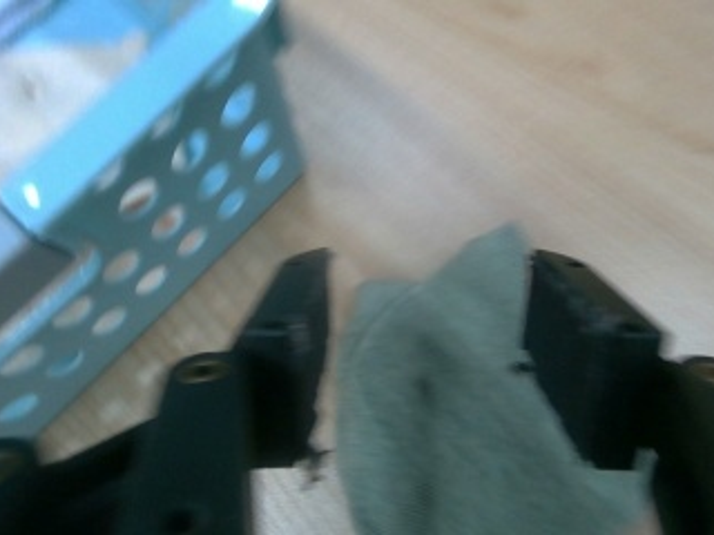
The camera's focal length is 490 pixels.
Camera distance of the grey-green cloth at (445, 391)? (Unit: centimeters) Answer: Roughly 12.9 cm
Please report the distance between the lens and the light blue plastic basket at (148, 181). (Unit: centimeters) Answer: Roughly 10.5 cm
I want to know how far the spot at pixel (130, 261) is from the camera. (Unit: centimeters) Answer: Roughly 12.2 cm
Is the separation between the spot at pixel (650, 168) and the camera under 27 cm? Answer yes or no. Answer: Yes
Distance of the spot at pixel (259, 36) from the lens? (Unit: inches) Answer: Roughly 3.9 in
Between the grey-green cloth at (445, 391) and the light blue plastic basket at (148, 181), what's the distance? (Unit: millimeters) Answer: Roughly 89 mm
